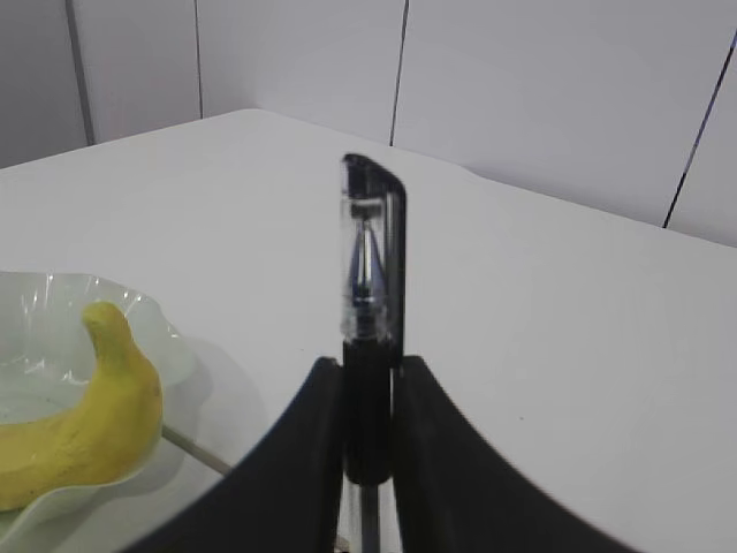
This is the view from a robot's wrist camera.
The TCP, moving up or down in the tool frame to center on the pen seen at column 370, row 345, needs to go 0.4 in up.
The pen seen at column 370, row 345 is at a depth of 4.4 in.
